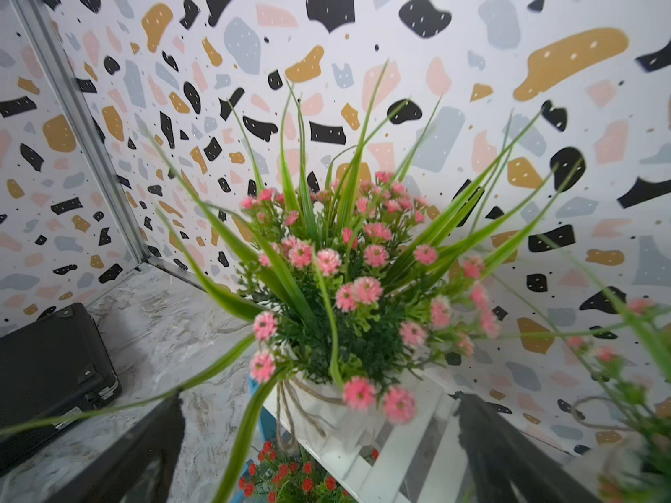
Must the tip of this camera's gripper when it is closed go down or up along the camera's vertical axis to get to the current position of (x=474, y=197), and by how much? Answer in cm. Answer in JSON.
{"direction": "up", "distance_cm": 10.9}

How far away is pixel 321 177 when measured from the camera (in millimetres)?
415

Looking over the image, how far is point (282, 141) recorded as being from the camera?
403mm

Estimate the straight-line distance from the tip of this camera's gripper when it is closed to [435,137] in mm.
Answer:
312

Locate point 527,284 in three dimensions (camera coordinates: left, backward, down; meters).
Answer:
(-0.242, -0.369, 0.039)

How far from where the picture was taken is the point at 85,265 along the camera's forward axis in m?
0.635

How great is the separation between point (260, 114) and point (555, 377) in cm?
55.3

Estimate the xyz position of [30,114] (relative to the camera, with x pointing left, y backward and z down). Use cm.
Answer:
(55.1, -48.2, -23.1)

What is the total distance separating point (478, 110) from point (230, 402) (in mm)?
531

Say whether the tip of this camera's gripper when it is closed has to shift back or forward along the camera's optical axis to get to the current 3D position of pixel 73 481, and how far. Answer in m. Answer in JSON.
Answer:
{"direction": "back", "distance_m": 0.035}

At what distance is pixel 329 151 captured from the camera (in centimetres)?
38.9

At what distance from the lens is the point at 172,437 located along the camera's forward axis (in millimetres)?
86

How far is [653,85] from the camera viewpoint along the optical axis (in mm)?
242

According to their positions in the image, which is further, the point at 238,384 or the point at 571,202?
the point at 238,384

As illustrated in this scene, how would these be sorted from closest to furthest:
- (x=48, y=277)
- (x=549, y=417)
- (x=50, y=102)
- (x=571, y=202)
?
(x=571, y=202) < (x=549, y=417) < (x=50, y=102) < (x=48, y=277)

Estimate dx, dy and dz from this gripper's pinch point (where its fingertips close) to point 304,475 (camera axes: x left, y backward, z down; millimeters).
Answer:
(27, -177, 151)

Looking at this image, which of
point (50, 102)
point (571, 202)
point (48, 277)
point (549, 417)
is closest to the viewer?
point (571, 202)

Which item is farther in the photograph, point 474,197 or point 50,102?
point 50,102

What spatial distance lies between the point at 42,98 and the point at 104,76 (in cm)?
13.2

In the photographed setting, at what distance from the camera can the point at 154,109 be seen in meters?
0.475

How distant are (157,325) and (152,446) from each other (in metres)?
0.606

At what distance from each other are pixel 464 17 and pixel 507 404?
20.63 inches

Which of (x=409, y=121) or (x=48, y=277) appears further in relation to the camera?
(x=48, y=277)

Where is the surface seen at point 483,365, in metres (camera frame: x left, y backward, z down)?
(-0.238, -0.469, 0.172)

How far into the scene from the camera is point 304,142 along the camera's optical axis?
39.2 cm

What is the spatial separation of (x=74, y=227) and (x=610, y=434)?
1.033 meters

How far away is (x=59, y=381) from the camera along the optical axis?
1.382ft
